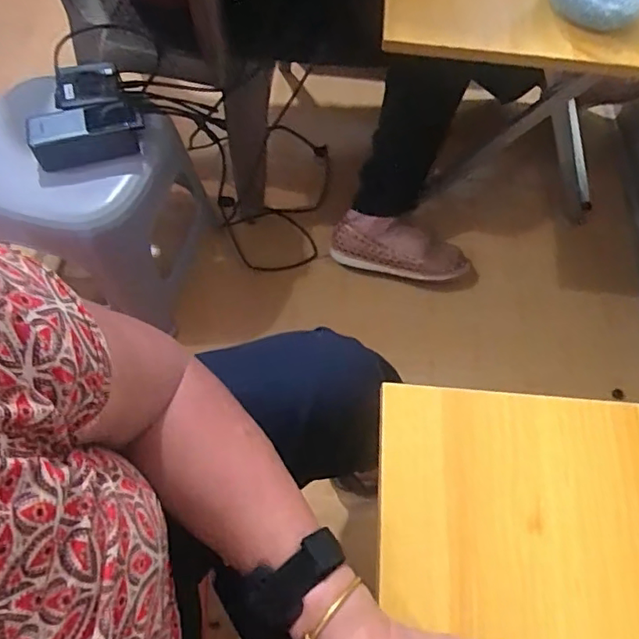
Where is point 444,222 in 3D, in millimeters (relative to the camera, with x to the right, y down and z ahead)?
(252, -196, 1130)

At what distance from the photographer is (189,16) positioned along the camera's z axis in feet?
2.290

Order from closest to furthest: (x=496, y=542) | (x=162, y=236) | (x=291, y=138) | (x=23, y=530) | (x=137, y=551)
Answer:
(x=23, y=530), (x=137, y=551), (x=496, y=542), (x=162, y=236), (x=291, y=138)

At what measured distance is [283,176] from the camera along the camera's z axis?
1066 millimetres

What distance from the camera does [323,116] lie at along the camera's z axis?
1.193m

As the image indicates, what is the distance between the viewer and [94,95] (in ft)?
2.255

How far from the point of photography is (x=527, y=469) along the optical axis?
1.310ft

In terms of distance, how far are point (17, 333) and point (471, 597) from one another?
311 mm

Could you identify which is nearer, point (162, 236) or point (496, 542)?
point (496, 542)

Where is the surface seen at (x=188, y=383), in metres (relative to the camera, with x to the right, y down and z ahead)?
(-0.081, 0.039, 0.348)

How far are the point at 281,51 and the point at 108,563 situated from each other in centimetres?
73.8

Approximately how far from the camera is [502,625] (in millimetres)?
354

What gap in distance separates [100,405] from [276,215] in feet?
2.642

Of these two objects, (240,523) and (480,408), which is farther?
(480,408)

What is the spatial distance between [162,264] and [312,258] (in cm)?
26.8

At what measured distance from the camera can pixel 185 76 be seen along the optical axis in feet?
2.612

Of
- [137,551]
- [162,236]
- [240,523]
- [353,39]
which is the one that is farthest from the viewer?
[162,236]

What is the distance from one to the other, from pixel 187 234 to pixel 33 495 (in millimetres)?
818

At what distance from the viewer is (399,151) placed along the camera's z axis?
98.5cm

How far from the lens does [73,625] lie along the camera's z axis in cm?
22.8

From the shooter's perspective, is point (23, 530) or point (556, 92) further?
point (556, 92)

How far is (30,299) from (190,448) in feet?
0.421

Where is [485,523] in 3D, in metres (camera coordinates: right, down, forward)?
(0.114, 0.140, 0.385)
